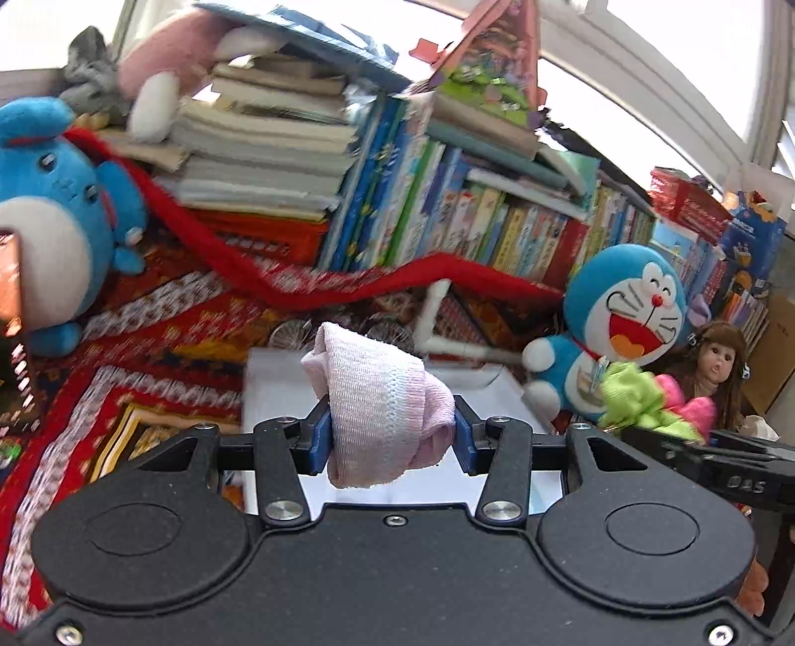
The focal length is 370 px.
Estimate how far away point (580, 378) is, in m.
0.41
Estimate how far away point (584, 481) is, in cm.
6.6
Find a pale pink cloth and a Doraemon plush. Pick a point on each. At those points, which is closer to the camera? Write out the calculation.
Pale pink cloth: at (393, 422), depth ≈ 12.7 cm
Doraemon plush: at (625, 299), depth ≈ 35.7 cm
Compare the depths: 12.7 < 35.7
Closer: pale pink cloth
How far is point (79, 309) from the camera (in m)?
0.26
